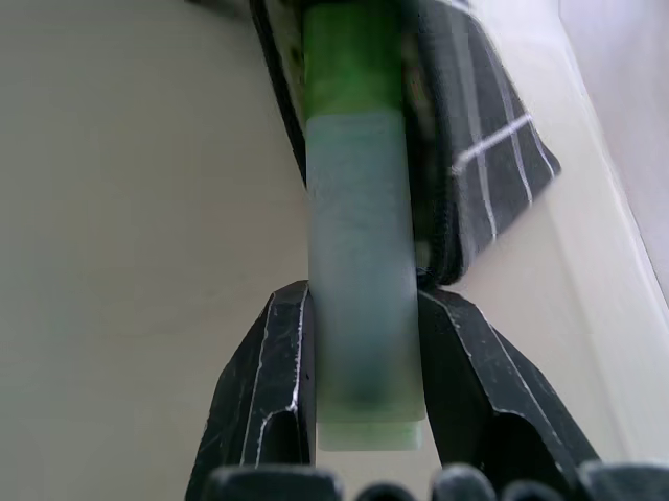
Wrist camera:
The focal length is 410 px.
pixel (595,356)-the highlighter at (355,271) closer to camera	highlighter at (355,271)
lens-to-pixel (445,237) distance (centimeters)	8.7
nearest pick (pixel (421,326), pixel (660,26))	pixel (421,326)
